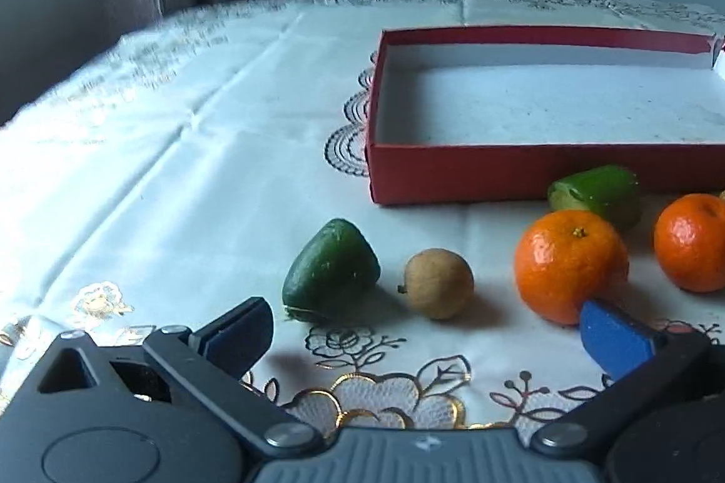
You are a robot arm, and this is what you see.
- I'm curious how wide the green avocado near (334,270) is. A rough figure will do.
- ~3 cm.
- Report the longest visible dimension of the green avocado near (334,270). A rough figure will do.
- ~4 cm.
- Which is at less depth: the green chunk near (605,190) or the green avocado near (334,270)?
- The green avocado.
